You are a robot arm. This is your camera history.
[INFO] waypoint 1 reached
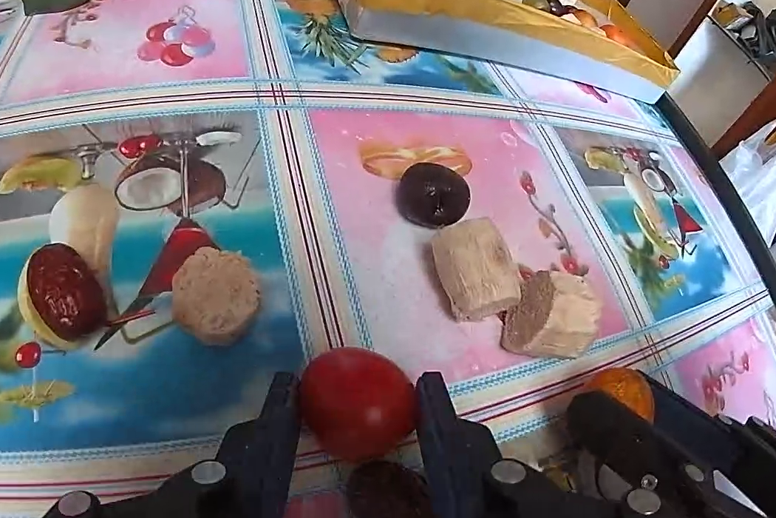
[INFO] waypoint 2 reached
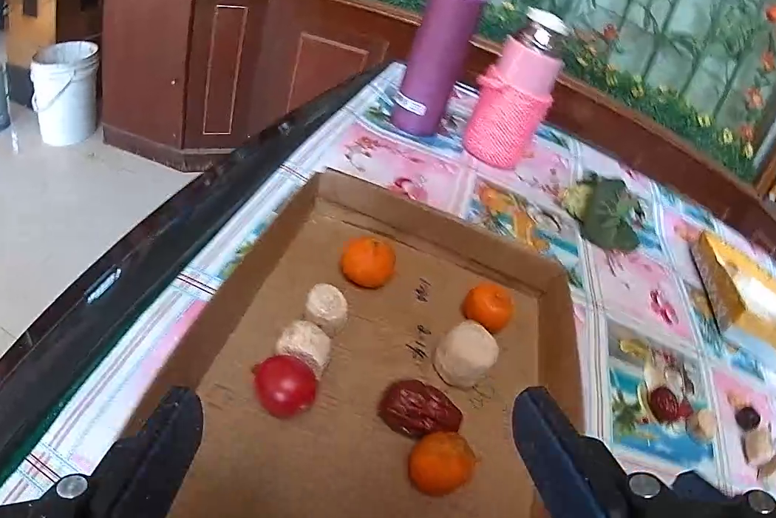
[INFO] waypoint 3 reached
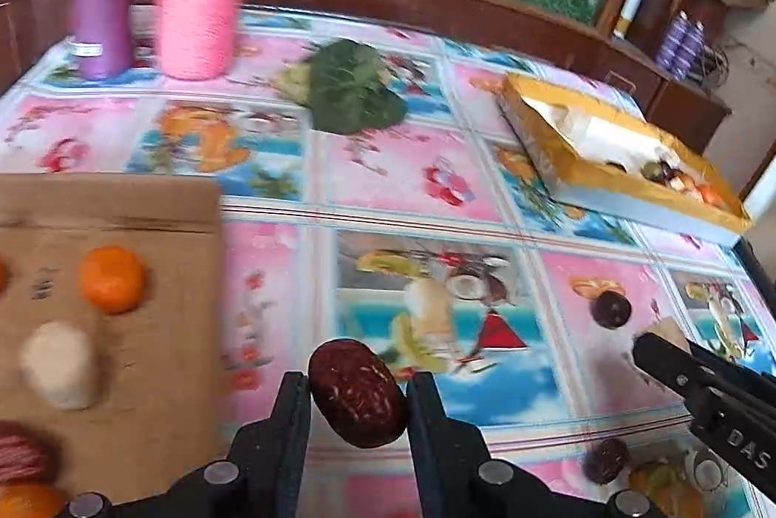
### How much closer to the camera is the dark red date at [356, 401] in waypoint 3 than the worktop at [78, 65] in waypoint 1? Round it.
6 cm

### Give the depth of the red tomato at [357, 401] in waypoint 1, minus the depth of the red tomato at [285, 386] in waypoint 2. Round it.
-10 cm

